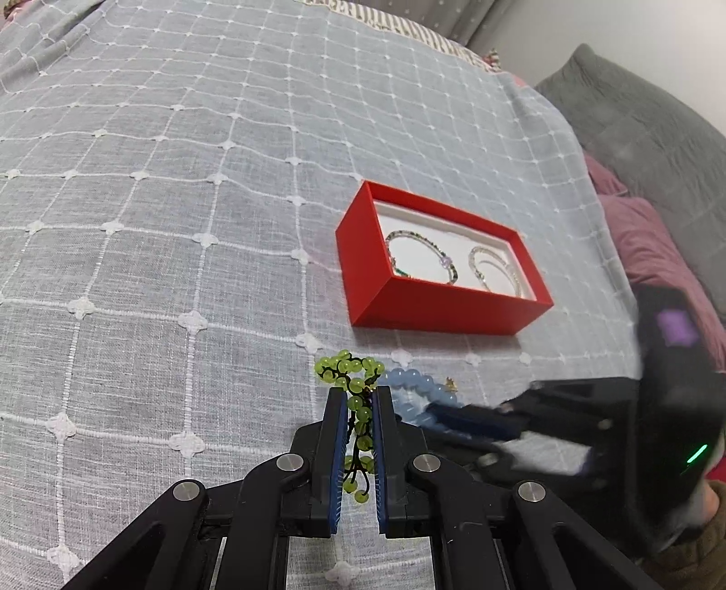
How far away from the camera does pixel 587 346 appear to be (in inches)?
14.57

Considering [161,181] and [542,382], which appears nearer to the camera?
[542,382]

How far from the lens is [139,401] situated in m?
0.138

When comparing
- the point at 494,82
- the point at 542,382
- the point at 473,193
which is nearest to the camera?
the point at 542,382

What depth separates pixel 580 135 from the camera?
1.016 m

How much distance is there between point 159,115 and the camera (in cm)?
27.3

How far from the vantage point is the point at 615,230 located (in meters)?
0.676

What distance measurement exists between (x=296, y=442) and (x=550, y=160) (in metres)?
0.807

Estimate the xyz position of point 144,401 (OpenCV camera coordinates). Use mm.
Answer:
(-113, 50, 139)

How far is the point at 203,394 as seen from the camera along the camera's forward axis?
0.518ft

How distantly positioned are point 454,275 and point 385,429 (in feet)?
0.623

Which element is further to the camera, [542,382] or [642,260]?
[642,260]

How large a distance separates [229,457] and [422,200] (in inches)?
9.14

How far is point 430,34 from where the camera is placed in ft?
2.337

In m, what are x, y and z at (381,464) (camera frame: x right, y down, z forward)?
(0.005, 0.041, 0.078)

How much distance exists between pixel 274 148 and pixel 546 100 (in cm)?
85.8

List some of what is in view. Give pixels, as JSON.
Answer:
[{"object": "blue bracelet", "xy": [408, 379]}, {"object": "grey cushion", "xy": [635, 127]}, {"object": "purple pillow", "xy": [648, 245]}, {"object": "green bead strand", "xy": [350, 368]}, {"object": "multicolour bracelet", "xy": [421, 254]}]

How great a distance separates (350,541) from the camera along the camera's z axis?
144mm
